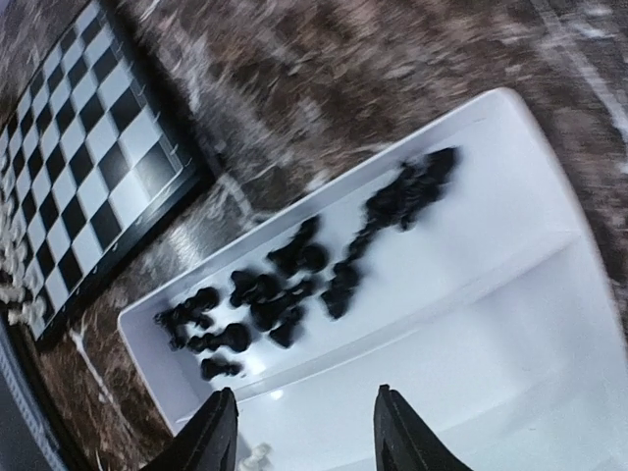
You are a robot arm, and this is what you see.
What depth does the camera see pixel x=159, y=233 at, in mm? 226 mm
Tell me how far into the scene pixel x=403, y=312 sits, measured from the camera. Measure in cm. 17.9 cm
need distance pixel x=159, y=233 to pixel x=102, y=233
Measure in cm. 5.0 cm
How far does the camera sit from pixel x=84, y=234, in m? 0.232 m
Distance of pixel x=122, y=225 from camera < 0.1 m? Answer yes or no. no
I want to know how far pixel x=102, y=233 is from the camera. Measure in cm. 22.5 cm
